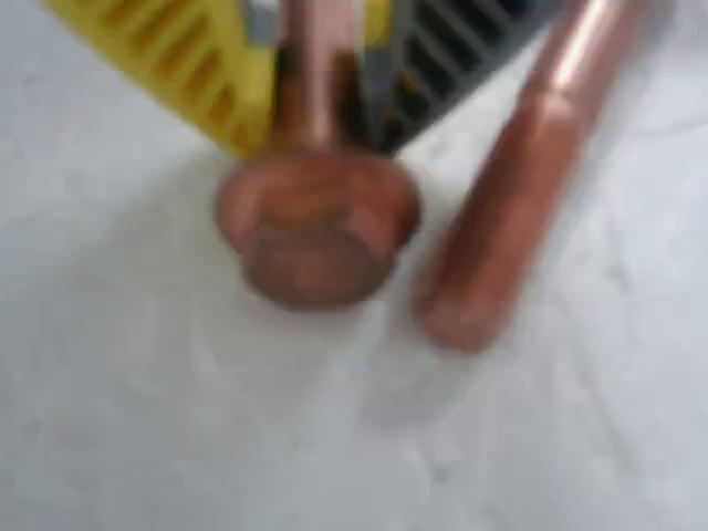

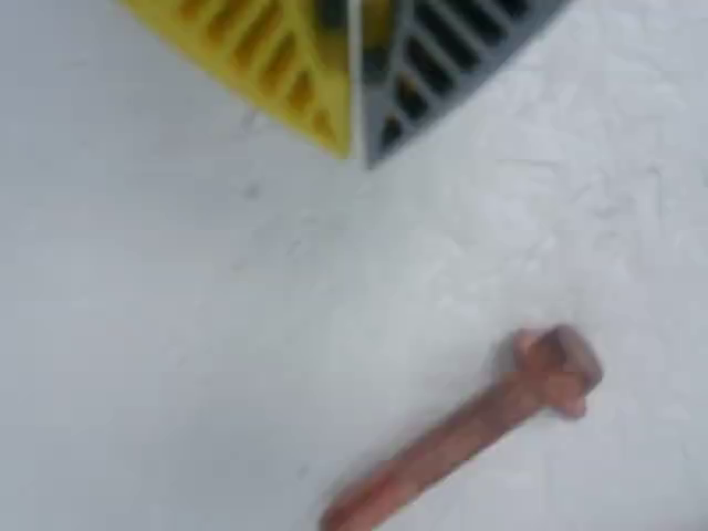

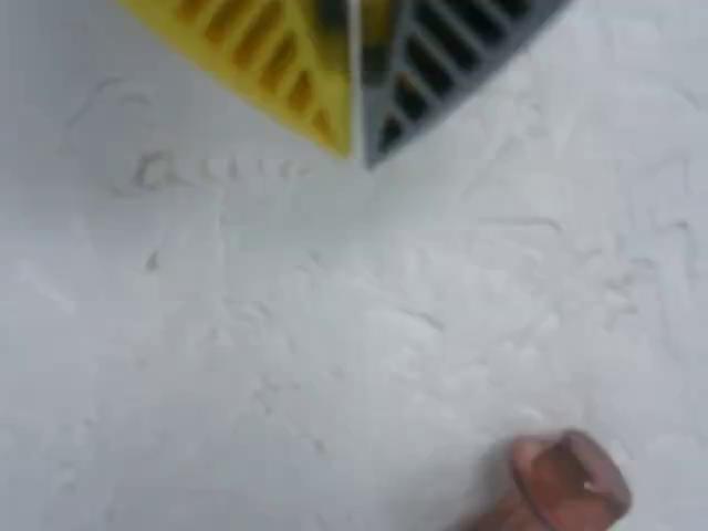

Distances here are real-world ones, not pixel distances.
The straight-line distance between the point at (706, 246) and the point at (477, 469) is 4 in.
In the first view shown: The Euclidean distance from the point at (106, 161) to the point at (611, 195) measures 5 in.
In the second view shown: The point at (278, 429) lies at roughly 7 in from the camera.
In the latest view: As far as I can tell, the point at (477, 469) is 6 in from the camera.
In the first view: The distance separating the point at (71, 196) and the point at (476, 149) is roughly 4 in.
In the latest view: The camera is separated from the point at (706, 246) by 6 in.
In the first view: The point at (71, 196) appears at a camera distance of 5 in.
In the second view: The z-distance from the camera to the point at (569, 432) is 7 in.
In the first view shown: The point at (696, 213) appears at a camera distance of 5 in.
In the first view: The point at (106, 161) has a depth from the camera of 5 in.
